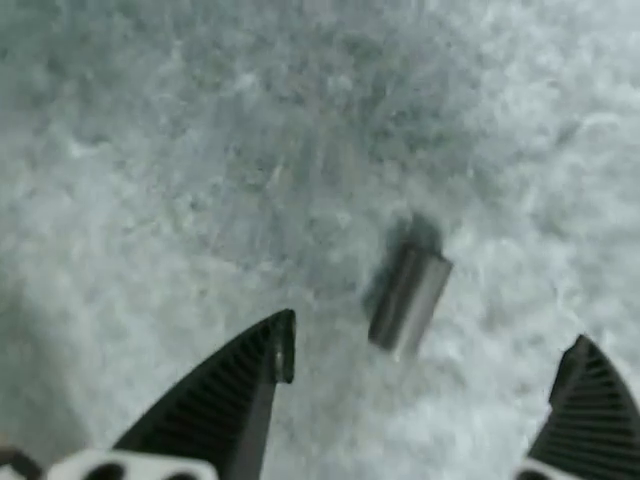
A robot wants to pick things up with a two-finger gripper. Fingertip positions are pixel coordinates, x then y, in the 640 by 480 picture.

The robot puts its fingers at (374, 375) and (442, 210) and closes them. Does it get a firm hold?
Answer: Yes

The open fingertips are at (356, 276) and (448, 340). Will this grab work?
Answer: Yes

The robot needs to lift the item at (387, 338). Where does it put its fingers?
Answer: [[353, 272], [463, 321]]

